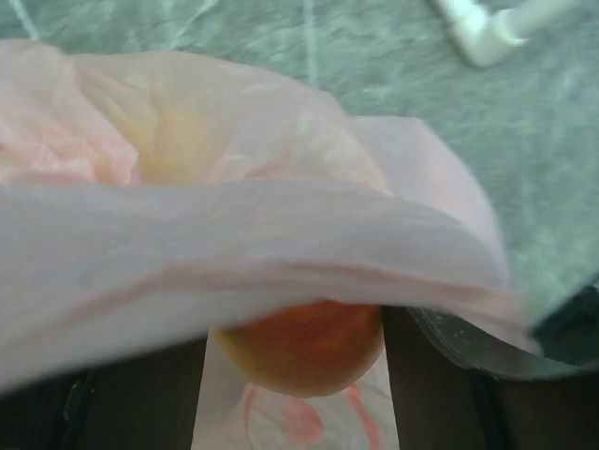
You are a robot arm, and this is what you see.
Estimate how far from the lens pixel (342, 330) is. 11.7 cm
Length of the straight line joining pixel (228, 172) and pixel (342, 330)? 14.7 cm
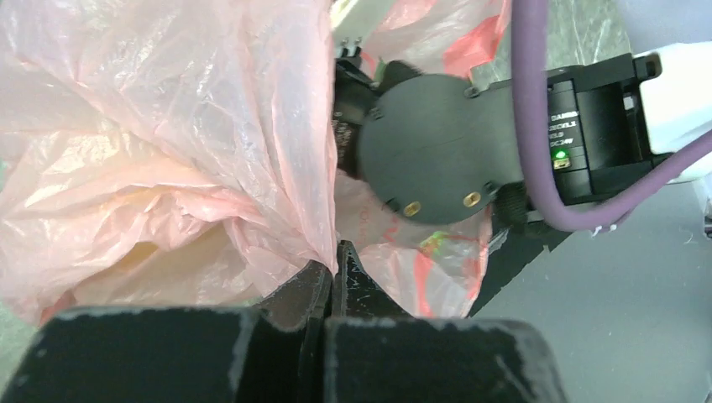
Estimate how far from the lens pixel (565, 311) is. 45.0 cm
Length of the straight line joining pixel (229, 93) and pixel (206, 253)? 12.8 cm
